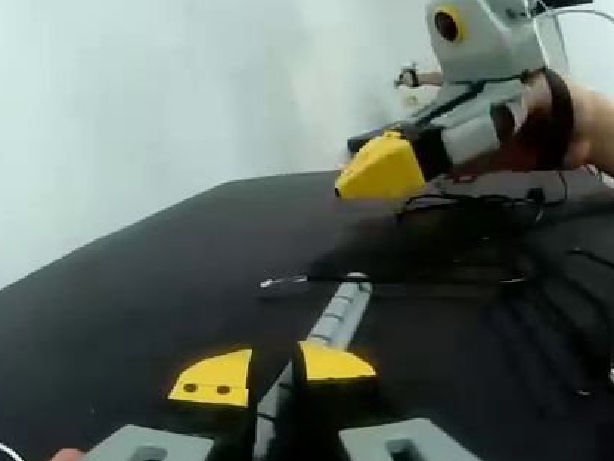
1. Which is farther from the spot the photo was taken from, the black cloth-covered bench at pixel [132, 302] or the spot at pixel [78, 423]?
the black cloth-covered bench at pixel [132, 302]
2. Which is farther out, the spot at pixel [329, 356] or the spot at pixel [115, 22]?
the spot at pixel [115, 22]
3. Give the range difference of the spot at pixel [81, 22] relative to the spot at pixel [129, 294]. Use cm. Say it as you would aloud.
ten centimetres
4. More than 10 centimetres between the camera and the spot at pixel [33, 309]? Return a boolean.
true
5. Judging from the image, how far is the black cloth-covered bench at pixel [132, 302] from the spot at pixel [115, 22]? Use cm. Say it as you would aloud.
fifty centimetres
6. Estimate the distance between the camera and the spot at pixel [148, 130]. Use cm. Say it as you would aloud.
forty-nine centimetres
